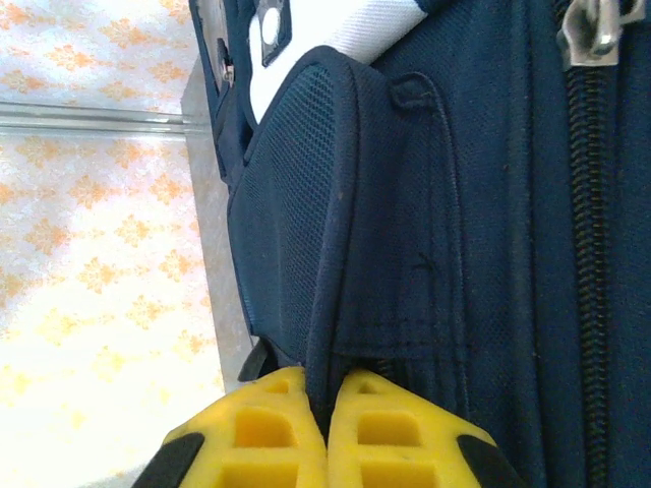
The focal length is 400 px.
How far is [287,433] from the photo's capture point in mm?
70

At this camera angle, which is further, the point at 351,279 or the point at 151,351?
the point at 151,351

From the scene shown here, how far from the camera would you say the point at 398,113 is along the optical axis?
0.098 meters

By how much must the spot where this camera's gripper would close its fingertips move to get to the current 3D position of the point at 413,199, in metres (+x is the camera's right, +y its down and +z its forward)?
(0.020, -0.045, 0.006)

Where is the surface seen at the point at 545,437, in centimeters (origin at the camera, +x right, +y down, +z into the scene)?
(4.8, 4.3, 8.7)

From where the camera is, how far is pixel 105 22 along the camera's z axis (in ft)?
1.585

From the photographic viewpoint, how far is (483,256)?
91 millimetres

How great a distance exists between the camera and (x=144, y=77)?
1.983 ft

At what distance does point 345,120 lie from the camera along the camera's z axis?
0.085m

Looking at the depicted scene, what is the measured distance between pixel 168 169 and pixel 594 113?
751 mm

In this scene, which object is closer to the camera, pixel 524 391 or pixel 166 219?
pixel 524 391

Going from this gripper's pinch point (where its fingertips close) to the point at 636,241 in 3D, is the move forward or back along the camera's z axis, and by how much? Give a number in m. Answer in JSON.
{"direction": "back", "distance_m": 0.019}

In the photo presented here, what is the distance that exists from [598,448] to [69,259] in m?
0.719

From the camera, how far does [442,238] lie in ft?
0.316

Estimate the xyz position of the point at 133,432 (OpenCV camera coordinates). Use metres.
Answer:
(-0.311, 0.305, 0.625)

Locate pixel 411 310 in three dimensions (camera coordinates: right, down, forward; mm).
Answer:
(20, 17, 96)

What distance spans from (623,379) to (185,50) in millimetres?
624

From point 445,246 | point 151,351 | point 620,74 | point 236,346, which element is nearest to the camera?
point 620,74

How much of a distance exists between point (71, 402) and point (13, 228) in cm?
27.7

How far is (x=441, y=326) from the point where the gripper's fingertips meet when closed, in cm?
3.0

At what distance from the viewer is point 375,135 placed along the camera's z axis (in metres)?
0.089

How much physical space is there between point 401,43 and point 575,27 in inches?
1.88

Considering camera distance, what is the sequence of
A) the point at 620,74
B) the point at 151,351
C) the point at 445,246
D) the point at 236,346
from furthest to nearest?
the point at 151,351
the point at 236,346
the point at 445,246
the point at 620,74

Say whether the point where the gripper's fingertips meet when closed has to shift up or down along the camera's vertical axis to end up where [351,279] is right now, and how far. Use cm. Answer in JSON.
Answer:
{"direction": "up", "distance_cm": 2.7}

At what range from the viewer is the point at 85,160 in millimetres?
664

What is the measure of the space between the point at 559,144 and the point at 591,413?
0.056 meters

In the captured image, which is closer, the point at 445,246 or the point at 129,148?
the point at 445,246
